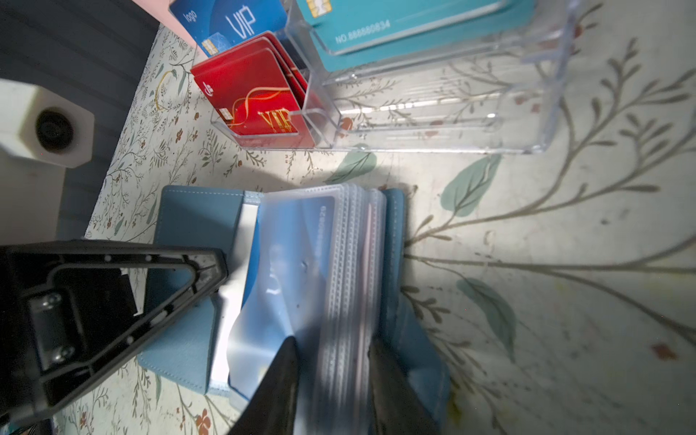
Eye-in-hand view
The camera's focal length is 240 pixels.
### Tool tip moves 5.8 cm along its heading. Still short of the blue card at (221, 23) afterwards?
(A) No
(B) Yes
(B)

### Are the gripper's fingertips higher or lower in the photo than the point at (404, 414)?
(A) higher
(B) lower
(A)

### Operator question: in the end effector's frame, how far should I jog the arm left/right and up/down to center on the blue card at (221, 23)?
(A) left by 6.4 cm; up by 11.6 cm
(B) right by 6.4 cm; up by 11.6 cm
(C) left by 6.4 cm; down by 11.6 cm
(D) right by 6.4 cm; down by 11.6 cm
(A)

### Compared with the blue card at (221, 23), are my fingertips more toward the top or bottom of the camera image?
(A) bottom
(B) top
(A)

